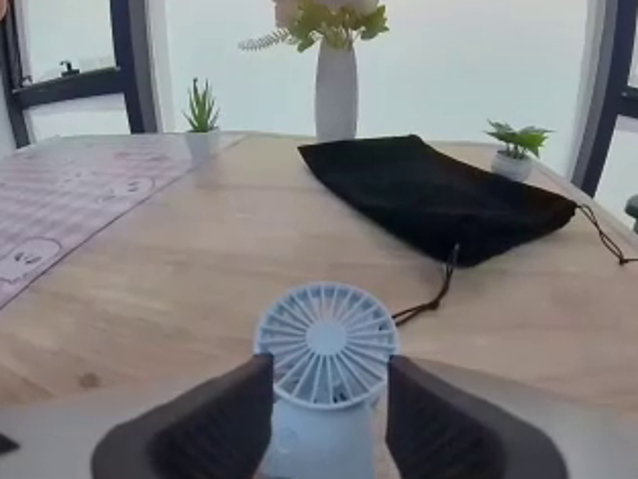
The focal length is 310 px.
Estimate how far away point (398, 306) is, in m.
0.218
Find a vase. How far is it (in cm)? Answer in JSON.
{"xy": [335, 68], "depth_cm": 47.3}
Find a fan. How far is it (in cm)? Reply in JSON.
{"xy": [331, 337], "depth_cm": 14.4}
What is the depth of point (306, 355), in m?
0.137
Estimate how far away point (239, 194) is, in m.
0.396
